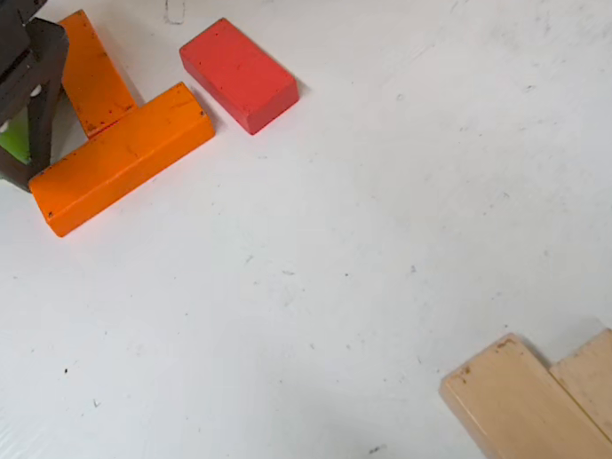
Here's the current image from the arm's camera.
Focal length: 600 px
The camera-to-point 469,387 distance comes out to 21 centimetres.
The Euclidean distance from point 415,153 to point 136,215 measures 13 centimetres.
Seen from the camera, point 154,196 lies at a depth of 28 centimetres.
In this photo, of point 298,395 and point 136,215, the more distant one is point 136,215.
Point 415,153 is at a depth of 28 centimetres.
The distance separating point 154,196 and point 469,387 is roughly 15 centimetres.
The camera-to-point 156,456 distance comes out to 22 centimetres.
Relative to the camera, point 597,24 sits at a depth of 30 centimetres.
